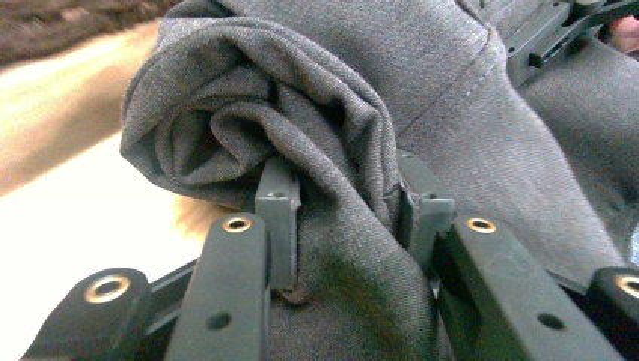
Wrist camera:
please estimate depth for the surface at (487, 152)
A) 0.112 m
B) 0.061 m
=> A) 0.112 m
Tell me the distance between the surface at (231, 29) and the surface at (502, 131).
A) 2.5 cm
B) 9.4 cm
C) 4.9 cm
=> B) 9.4 cm
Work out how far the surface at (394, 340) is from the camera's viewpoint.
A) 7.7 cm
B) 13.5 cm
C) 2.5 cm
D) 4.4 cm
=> A) 7.7 cm
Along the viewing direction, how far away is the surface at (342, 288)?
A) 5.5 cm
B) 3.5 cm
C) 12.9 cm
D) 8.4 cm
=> D) 8.4 cm
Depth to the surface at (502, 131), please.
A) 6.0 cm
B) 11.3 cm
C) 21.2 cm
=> B) 11.3 cm
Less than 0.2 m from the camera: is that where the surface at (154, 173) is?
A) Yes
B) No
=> A) Yes
